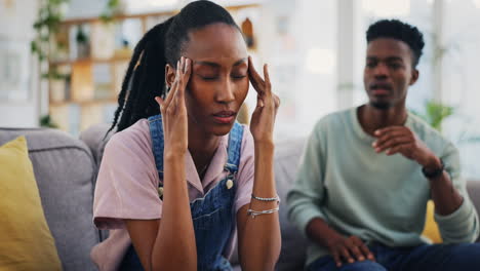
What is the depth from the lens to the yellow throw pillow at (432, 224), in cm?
193.5
